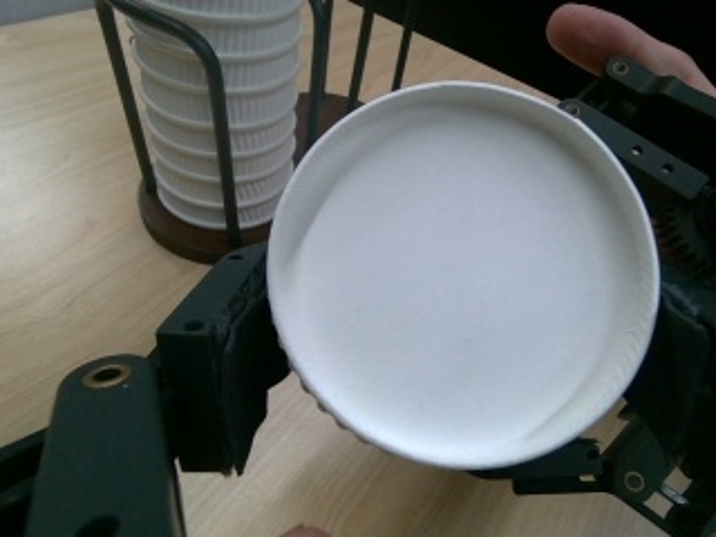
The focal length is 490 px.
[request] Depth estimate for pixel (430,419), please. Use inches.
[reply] 3.0
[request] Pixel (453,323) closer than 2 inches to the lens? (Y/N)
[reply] N.
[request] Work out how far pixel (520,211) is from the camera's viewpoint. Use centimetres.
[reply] 8.1
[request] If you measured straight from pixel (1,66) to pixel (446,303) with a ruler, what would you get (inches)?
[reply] 17.4
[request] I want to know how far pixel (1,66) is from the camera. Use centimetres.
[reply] 38.1
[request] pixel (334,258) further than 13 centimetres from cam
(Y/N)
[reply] N.
